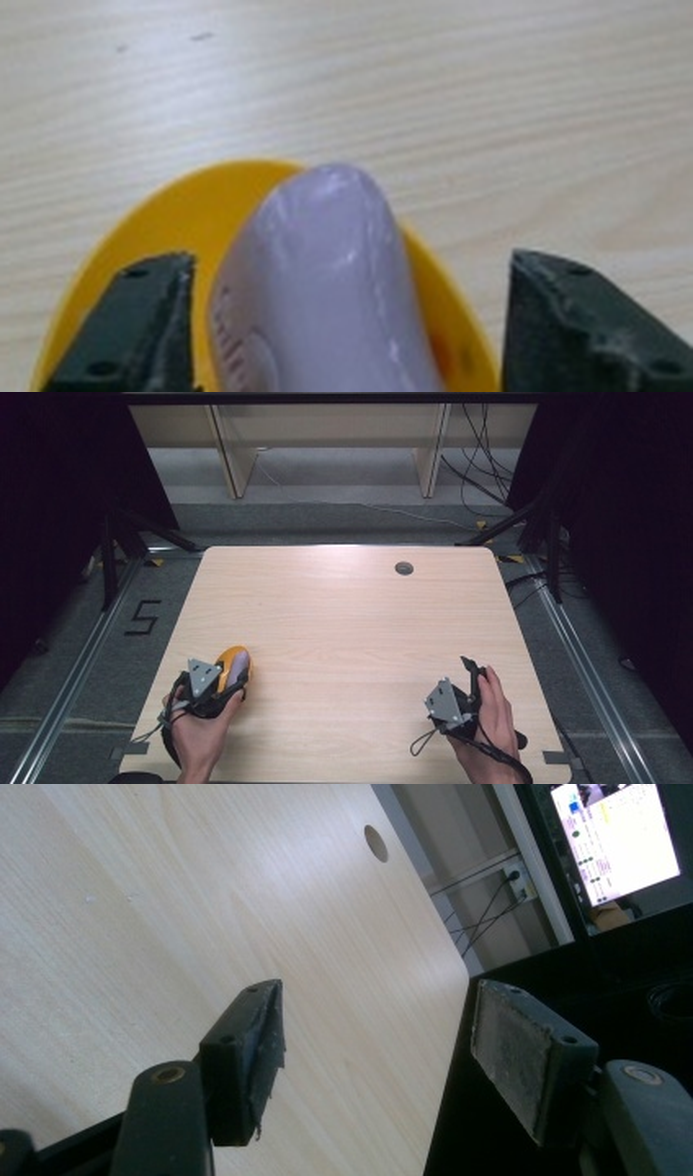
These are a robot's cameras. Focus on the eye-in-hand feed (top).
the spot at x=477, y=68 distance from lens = 289 millimetres.
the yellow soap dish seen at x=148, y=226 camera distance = 140 millimetres.
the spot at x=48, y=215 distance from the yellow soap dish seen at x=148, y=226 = 100 millimetres.
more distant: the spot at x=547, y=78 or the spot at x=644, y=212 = The spot at x=547, y=78.
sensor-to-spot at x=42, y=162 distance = 243 millimetres.
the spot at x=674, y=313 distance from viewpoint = 201 millimetres.
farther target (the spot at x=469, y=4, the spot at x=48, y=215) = The spot at x=469, y=4.
